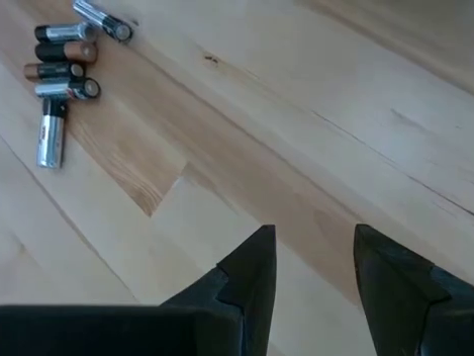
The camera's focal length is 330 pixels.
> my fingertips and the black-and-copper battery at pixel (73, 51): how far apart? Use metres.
around 0.228m
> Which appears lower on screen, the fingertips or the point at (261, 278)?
the point at (261, 278)
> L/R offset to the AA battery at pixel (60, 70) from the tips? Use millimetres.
168mm to the left
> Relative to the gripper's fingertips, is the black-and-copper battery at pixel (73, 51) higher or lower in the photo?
higher
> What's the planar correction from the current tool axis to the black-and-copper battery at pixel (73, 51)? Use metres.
0.158m to the left, then 0.065m up
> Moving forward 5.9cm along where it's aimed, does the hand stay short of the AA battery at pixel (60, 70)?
yes
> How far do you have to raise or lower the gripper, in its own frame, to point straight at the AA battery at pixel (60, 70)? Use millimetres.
52mm up
